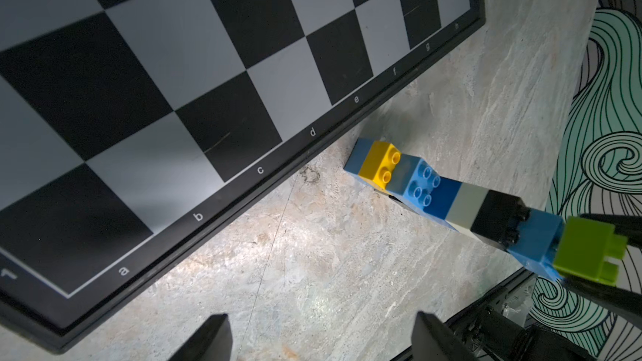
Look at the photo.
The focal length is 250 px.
[request] From the camera's view, to reach the yellow studded plastic brick located at x=382, y=159, which way must the chequered board located at x=148, y=71 travel horizontally?
[reply] right
[request] If we moved the blue brick located at x=444, y=194 instead of the camera, which way sideways would it need to go to be horizontally centred in the photo?
[reply] left
[request] For the yellow studded plastic brick located at x=382, y=159, the stationary target, which direction must the lime-green brick located at x=590, y=242 be moved horizontally in the image?
[reply] left
[request] Is the yellow studded plastic brick located at x=382, y=159 narrow enough for the robot's fingers, which open to 2 in? Yes or no?
[reply] yes
[request] Picture-wise, does getting the yellow studded plastic brick located at x=382, y=159 to the chequered board located at x=148, y=71 require moving it down or up?
[reply] up
[request] Up or down: where is the lime-green brick located at x=590, y=242 in the image relative to the yellow studded plastic brick located at x=382, y=159?
[reply] down
[request] is the chequered board located at x=148, y=71 closer to the camera than the blue brick located at x=444, y=194 or farther? one word please
[reply] closer
[request] To put the blue brick located at x=444, y=194 at the chequered board located at x=148, y=71, which way in the frame must it move? Answer with up or down.
[reply] up
